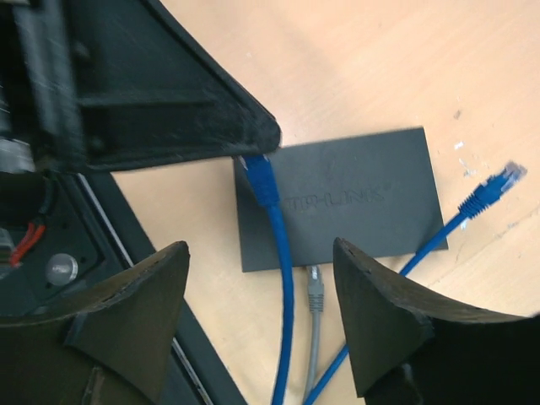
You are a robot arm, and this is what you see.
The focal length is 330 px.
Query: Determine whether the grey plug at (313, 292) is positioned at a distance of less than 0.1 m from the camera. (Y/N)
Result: N.
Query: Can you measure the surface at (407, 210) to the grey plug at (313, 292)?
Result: 0.096 m.
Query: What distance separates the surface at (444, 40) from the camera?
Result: 0.299 m.
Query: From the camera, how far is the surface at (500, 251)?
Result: 0.260 m.
